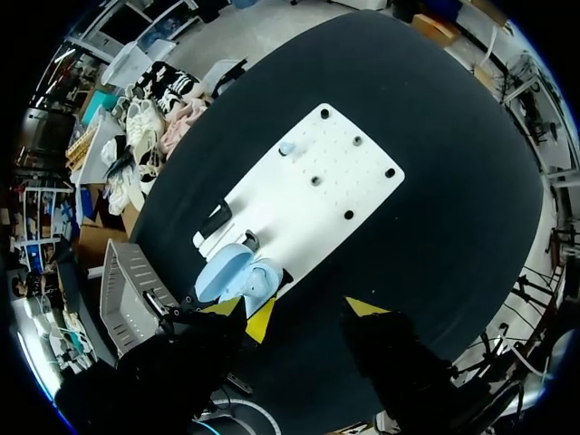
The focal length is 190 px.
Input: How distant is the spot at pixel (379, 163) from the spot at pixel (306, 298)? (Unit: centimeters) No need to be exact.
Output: 21 centimeters
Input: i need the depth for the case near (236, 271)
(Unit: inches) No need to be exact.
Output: 4 inches
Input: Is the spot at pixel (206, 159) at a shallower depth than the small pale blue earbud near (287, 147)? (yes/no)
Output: no
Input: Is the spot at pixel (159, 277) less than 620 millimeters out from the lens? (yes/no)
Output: yes
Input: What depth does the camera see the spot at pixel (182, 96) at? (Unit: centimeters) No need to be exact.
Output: 51 centimeters
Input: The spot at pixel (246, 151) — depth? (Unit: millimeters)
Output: 268 millimeters
